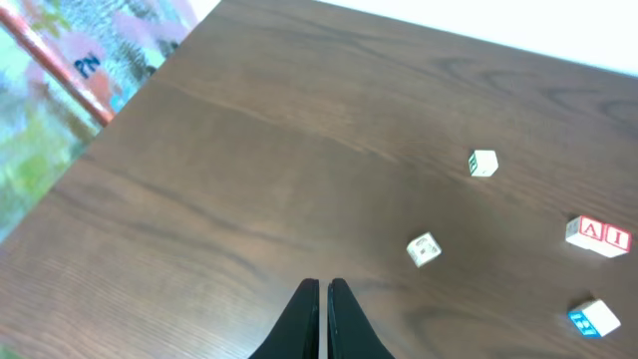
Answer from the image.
To get the block at pixel (424, 249) onto the white cube at pixel (483, 163), is the required image direction down or up? -> up
Can you confirm whether the white cube at pixel (483, 163) is narrower than 0.02m? -> no
Is the block at pixel (424, 249) too wide to fit between gripper fingers that open to 0.02m? -> yes
